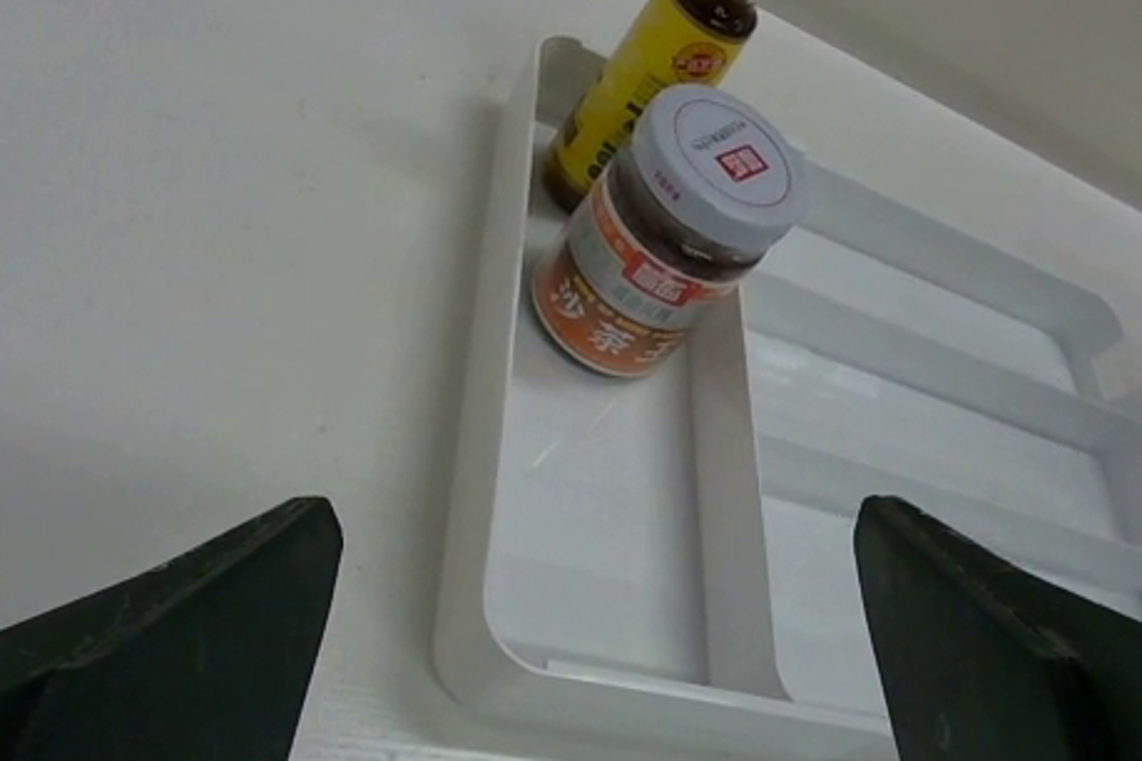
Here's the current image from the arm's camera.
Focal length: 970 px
Quick check: width of the short jar at pixel (705, 187)? Use m. No need to be exact.
Probably around 0.06 metres.

The short jar at pixel (705, 187) — real length? Use m. No need to be exact.
Around 0.11 metres, longest side.

the depth at the small yellow bottle? Use m. No need to be exact.
The camera is 0.33 metres from the small yellow bottle.

Work out how far the white divided tray is from the camera's viewpoint. Use m. No need to be exact.
Approximately 0.33 metres.

